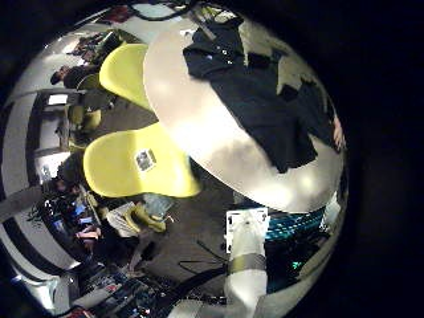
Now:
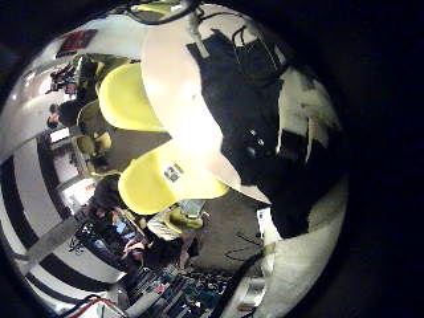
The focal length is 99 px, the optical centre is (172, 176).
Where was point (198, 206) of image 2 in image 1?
[163, 207]
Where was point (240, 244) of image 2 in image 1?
[199, 257]
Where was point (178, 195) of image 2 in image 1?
[144, 186]
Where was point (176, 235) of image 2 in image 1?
[134, 233]
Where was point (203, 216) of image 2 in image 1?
[167, 221]
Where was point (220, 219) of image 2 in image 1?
[184, 228]
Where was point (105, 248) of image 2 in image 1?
[64, 231]
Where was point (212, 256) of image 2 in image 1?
[167, 264]
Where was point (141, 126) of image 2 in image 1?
[126, 93]
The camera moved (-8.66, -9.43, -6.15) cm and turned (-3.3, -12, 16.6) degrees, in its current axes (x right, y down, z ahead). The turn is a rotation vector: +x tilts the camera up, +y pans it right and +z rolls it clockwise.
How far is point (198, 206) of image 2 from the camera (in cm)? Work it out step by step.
Match in image 1: (163, 207)
Lens distortion: small
Corrected for the turn = (163, 207) rotated by (3.3, 12, -16.6) degrees = (192, 200)
Shift in x = 192 - 198 = -6 px, too small to triangulate
Estimated depth ≈ 114.9 cm
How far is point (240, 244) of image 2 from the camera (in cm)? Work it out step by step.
Match in image 1: (199, 257)
Lens distortion: too large to triangulate
Estimated depth ≈ 120.7 cm
